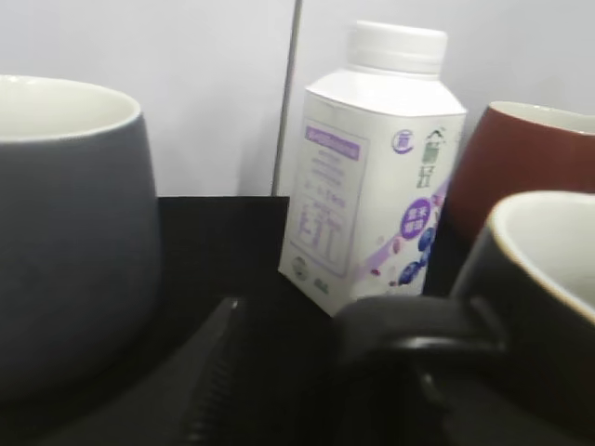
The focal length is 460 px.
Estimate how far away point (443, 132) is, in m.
0.17
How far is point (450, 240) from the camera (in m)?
0.27
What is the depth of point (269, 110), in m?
0.26
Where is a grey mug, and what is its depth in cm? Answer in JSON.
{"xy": [79, 227], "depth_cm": 11.7}
